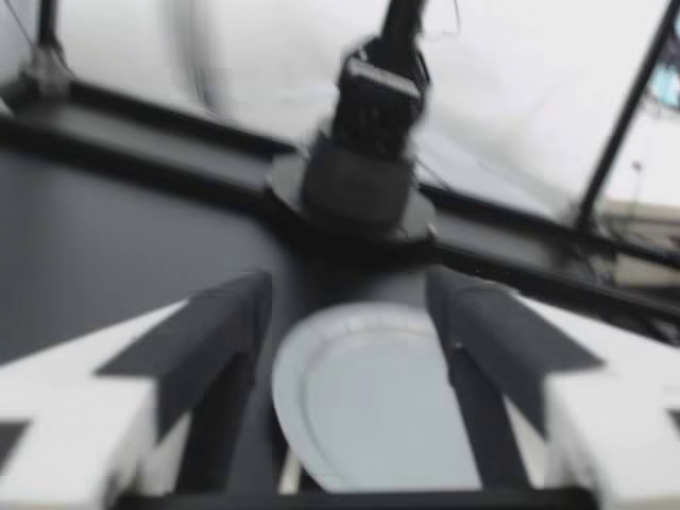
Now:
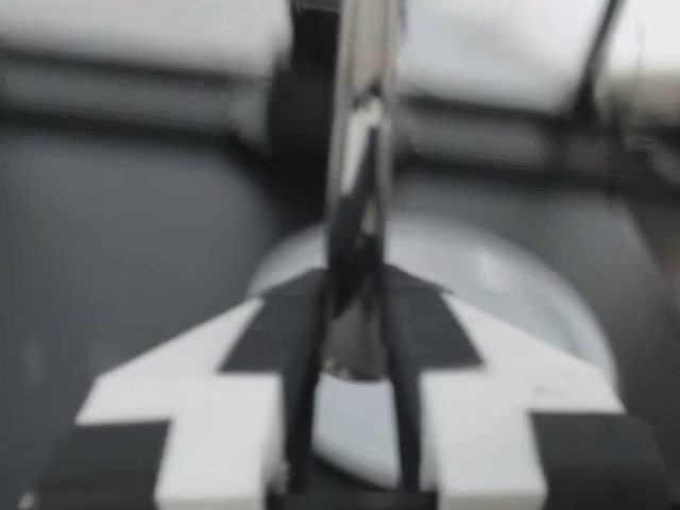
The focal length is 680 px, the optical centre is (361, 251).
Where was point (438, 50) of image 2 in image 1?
[458, 155]
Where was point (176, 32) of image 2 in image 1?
[224, 103]
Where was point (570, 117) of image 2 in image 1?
[572, 229]
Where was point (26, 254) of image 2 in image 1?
[74, 264]
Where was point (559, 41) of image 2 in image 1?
[569, 162]
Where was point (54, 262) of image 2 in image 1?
[100, 275]
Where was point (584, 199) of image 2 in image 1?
[581, 299]
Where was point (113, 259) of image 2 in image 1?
[152, 281]
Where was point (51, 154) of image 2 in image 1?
[104, 186]
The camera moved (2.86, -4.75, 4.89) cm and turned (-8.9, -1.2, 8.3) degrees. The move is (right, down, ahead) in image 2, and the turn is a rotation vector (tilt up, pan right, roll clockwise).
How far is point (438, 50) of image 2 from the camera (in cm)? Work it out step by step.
In image 1: (458, 155)
Lens distortion: small
Corrected for the turn = (458, 155) rotated by (8.9, 1.2, -8.3) degrees = (453, 29)
Shift in y = 29 - 50 = -21 px
Pixels from centre = 29 - 251 = -222 px
Depth = (focal length × move down - pixels from centre × move ahead) / shift = (680 × (-4.75) - (-222) × 4.89) / (-21) = (-3230 - (-1085.58)) / (-21) = -2144.42 / (-21) = 102.1 cm
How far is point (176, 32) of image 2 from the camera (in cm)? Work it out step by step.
In image 1: (224, 103)
Lens distortion: small
Corrected for the turn = (224, 103) rotated by (8.9, 1.2, -8.3) degrees = (204, 11)
Shift in x = 204 - 176 = 28 px
Pixels from centre = 204 - 361 = -157 px
Depth = (focal length × move right - pixels from centre × move ahead) / shift = (680 × 2.86 - (-157) × 4.89) / 28 = (1944.8 - (-767.73)) / 28 = 2712.53 / 28 = 96.9 cm
